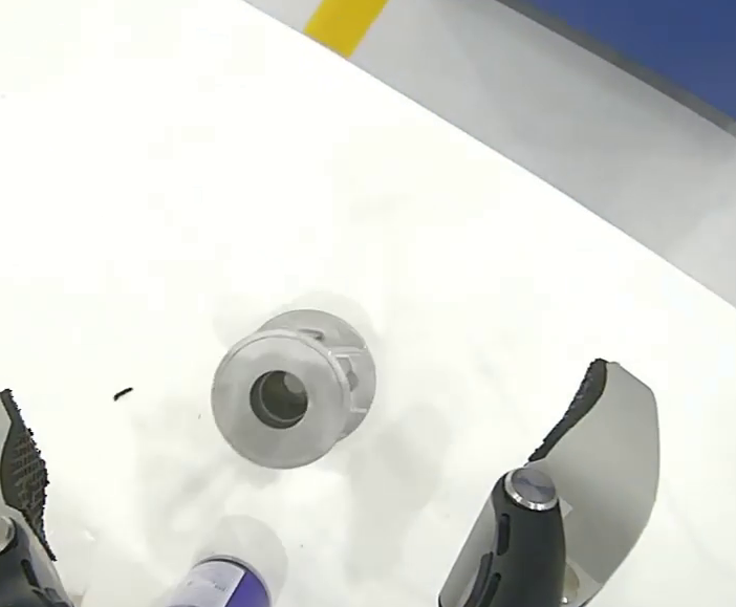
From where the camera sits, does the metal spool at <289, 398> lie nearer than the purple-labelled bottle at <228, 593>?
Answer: Yes
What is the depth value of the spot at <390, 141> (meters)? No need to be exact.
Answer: 0.21 m
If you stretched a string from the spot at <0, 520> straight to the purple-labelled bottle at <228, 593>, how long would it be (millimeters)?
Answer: 144 mm
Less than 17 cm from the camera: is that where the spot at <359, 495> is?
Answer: No
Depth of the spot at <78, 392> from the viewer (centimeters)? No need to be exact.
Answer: 23 cm
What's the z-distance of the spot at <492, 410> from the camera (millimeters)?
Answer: 209 mm
